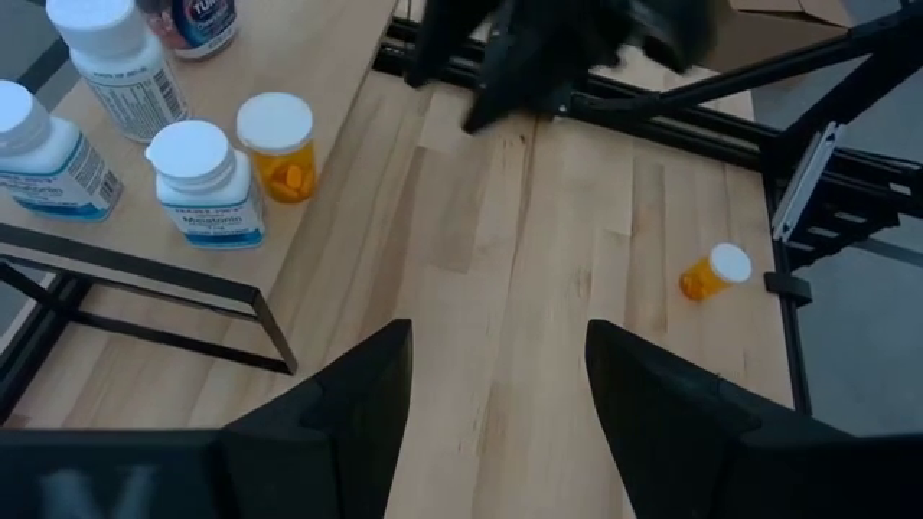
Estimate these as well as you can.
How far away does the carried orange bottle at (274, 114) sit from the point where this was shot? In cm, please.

28.9

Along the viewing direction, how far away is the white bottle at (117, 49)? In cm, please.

27.3

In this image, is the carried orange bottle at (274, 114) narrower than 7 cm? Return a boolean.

True

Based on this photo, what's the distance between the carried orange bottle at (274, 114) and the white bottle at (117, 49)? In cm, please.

9.5

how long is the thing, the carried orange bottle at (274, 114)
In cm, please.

7.2

